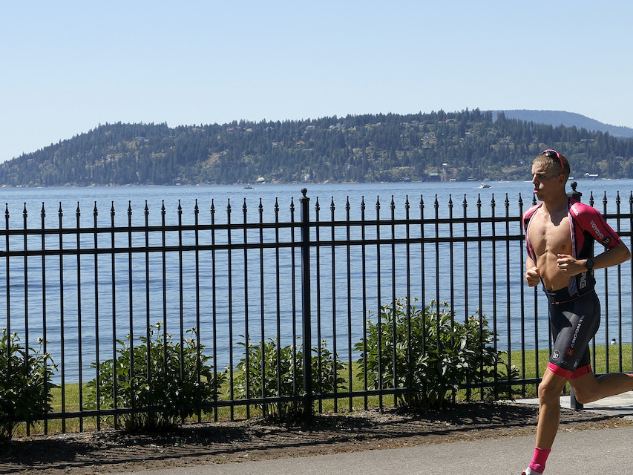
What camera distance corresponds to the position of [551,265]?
6.39 meters

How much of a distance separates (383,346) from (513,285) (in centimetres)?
3580

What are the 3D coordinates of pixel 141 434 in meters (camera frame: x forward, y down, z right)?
(8.57, 1.61, -1.43)

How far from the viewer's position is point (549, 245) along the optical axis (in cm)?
641

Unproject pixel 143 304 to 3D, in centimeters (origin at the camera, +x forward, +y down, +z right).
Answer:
(4199, 270, -693)

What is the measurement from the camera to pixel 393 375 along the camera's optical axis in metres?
9.24

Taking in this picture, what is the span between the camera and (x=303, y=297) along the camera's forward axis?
9.01 meters

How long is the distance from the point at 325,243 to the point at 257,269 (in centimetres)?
4350

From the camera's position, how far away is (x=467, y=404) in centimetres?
951

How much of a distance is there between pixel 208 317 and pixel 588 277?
1066 inches

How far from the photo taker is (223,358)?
26.2m

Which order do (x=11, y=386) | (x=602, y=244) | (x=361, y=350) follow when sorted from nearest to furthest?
(x=602, y=244) → (x=11, y=386) → (x=361, y=350)

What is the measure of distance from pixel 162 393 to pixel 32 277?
134 ft

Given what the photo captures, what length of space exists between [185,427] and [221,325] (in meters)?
23.5

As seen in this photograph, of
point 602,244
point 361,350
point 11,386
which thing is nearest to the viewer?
point 602,244

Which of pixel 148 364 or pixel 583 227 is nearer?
pixel 583 227

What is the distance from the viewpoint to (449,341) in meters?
9.44

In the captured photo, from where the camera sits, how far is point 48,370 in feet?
27.3

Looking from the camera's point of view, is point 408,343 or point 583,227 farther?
point 408,343

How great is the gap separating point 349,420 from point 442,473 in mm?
2083

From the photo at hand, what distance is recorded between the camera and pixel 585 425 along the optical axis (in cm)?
860

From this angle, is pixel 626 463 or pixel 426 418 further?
pixel 426 418

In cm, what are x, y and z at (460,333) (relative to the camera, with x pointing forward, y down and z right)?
(953, 89, 133)
